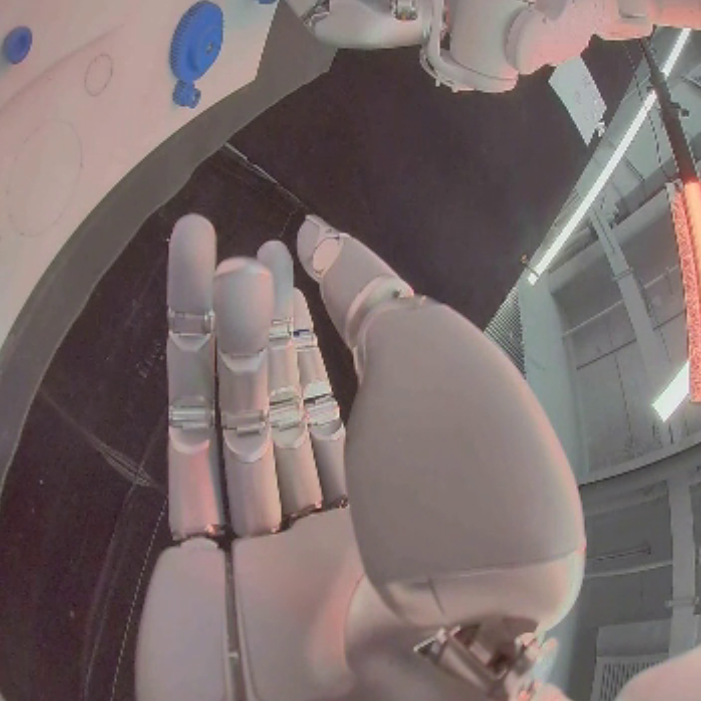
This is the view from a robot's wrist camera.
[request] Let me know the depth of point column 354, row 159. I need it in cm. Just the number.
[reply] 84.4
[request] Let me know the depth of point column 563, row 330. I need it in cm. Just the number.
[reply] 222.6
[request] Let me know the depth of point column 364, row 113. I need it in cm. Just the number.
[reply] 77.4
